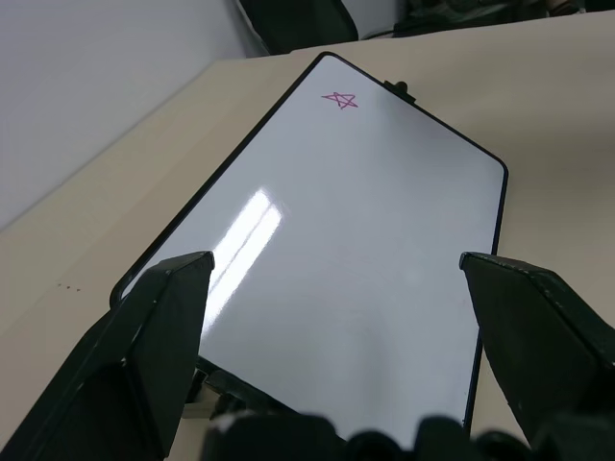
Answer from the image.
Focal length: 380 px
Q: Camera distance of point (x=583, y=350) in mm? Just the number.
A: 61
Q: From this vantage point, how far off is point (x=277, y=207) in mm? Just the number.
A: 234
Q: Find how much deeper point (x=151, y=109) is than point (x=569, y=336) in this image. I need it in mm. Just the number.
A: 613
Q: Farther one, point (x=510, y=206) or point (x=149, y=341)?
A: point (x=510, y=206)
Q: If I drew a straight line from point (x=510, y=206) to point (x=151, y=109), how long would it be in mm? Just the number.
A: 611
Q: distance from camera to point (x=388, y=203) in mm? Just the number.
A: 268
